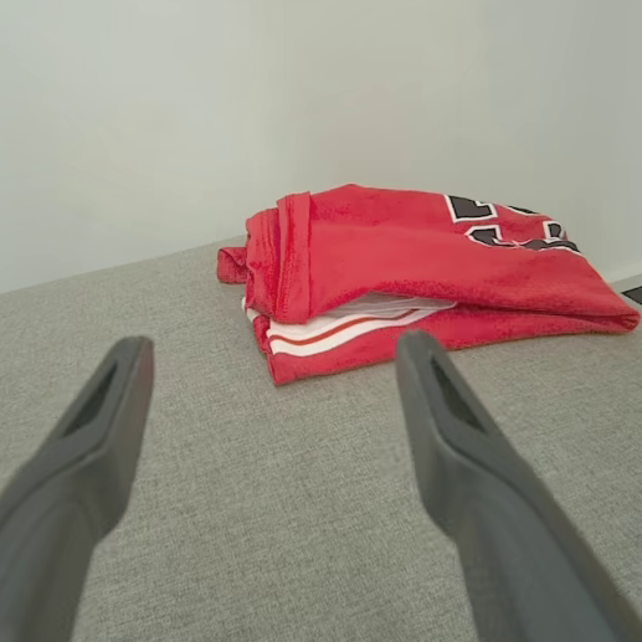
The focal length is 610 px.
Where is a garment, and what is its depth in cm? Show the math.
Location: (364, 262)
Opposite edges: (244, 294), (575, 245)
Size in the image = sqrt((575 - 244)^2 + (294 - 245)^2) = 335 px
Real size: about 20.0 cm
Depth = focal length * real size / size in the image = 610 * 20.0 / 335 = 36.4 cm
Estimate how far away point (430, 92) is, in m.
0.672
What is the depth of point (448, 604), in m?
0.201
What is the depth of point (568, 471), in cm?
24.2
